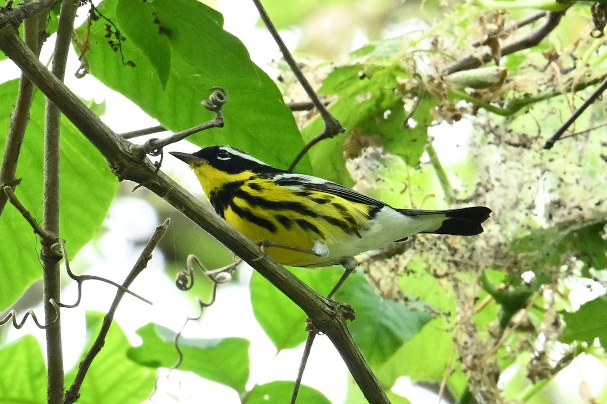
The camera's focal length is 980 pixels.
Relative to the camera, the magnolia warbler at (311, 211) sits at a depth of 350mm.
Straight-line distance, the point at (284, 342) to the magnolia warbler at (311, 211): 47mm.
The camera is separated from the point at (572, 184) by 375mm.
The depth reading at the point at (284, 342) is 341mm.
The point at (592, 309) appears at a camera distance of 352mm.
